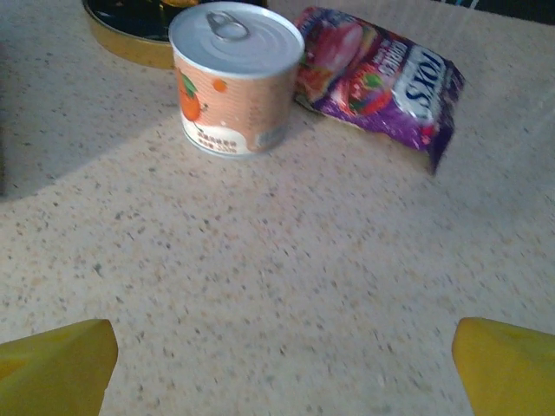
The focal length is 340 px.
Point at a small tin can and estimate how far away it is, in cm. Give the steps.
Pixel: (238, 52)
Endpoints: (178, 86), (296, 69)
Size in the image = √((296 − 178)² + (86 − 69)²) = 119 px
Actual size ≈ 6.8 cm
Distance = focal length × actual size ÷ size in the image = 340 × 6.8 ÷ 119 = 19.4 cm
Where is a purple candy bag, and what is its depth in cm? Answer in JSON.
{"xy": [367, 77], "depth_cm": 23.9}
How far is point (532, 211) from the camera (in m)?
0.23
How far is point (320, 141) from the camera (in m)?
0.24
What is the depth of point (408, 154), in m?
0.24
